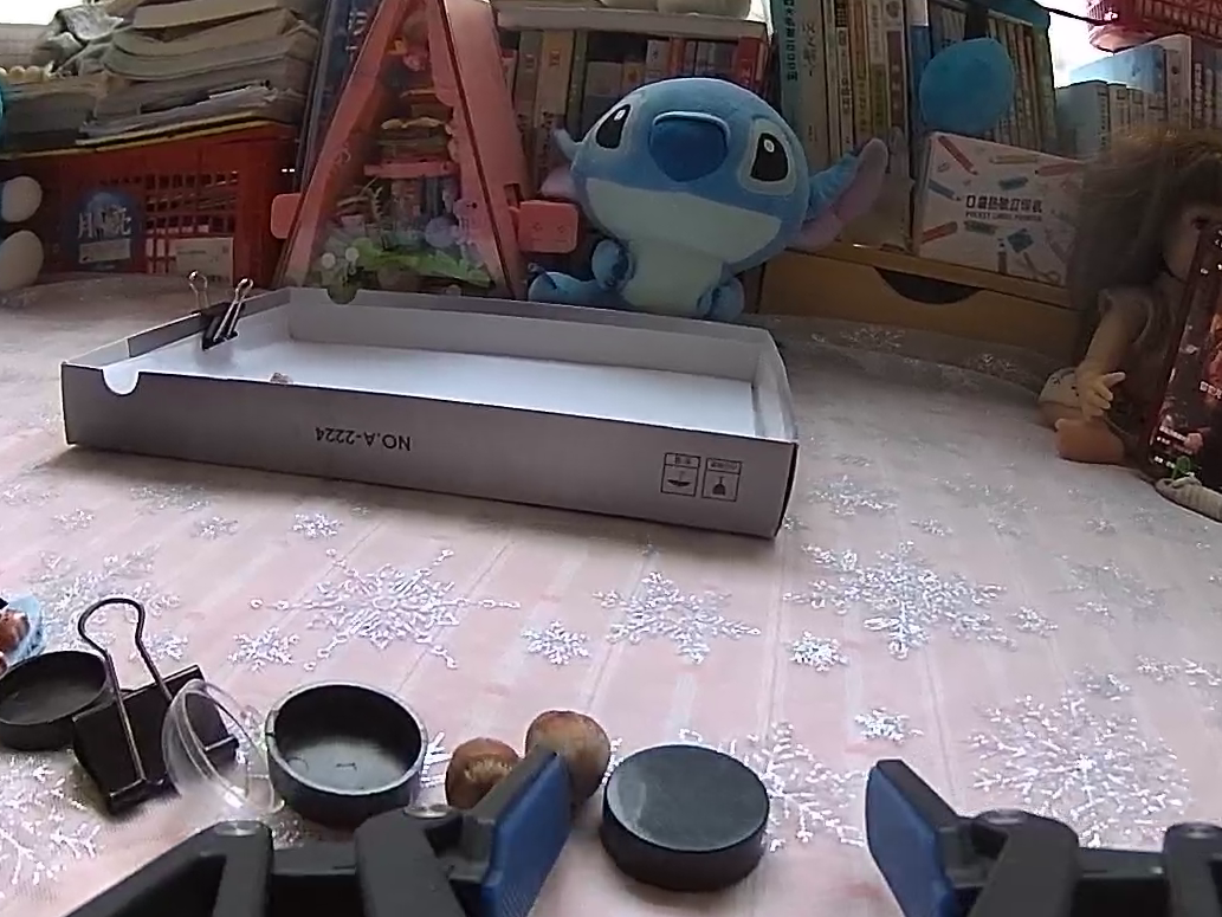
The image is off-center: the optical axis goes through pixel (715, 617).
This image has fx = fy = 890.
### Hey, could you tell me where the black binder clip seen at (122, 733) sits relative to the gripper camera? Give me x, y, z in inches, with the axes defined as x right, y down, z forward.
(-4.8, 1.4, 5.9)

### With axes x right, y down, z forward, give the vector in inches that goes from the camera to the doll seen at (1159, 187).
(11.0, -9.2, 18.6)

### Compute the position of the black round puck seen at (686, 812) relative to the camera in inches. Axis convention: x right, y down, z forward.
(-0.2, 1.9, 6.6)

